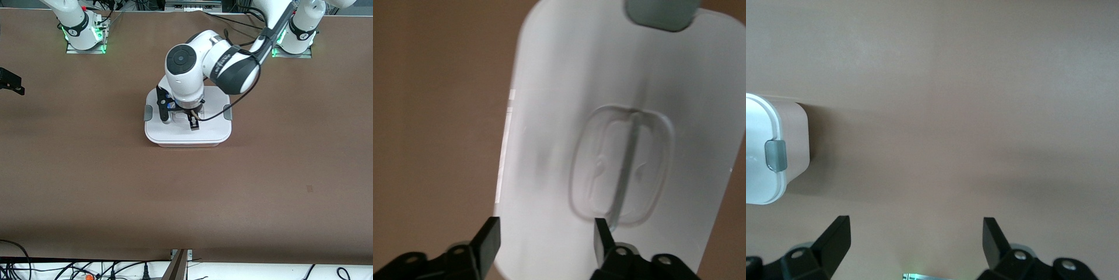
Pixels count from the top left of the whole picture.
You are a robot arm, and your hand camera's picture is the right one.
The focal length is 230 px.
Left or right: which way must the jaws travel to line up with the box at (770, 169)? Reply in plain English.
To reach the box at (770, 169), the hand has to go left.
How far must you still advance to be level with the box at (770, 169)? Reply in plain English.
Measured along the approach axis, the fingertips are short of the box at (770, 169) by 28.3 cm.
